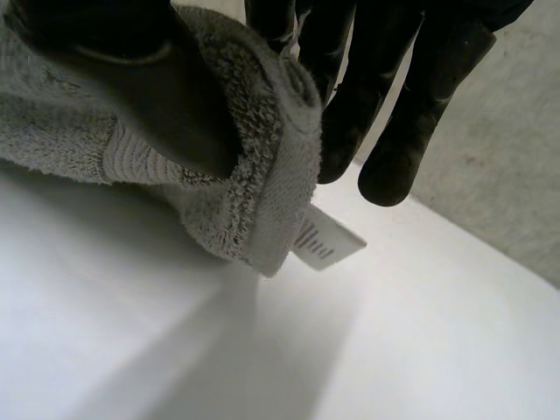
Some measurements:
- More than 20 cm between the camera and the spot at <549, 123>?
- Yes
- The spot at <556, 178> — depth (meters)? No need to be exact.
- About 0.53 m.
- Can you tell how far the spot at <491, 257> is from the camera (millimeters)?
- It's roughly 557 mm from the lens.
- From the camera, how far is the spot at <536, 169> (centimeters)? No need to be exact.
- Maybe 54 cm.
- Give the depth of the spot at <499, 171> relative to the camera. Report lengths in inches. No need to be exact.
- The spot at <499, 171> sits about 22 in away.
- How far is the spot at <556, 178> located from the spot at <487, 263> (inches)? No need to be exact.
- It comes to 7 in.
